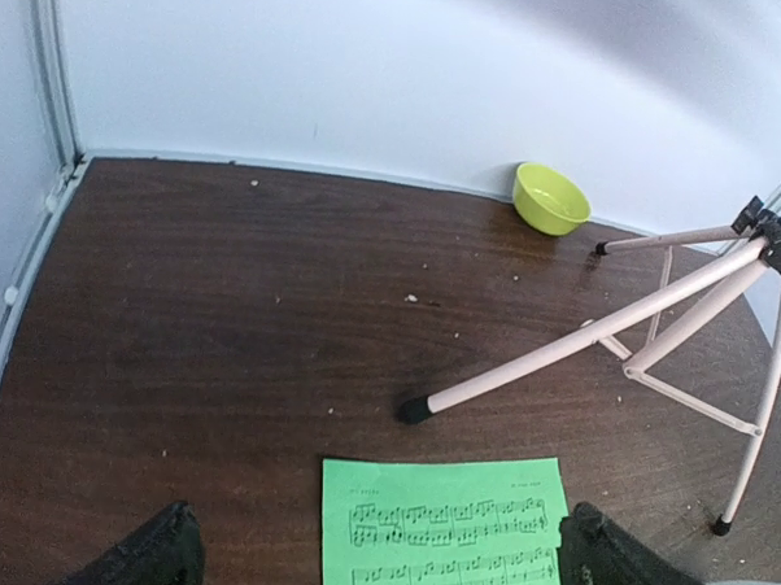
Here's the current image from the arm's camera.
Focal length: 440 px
Image up/down needed from the gripper axis for the green sheet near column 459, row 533: down
the green sheet horizontal side vs hand: right
fingers to the green sheet forward along the gripper's axis (millimeters): 138
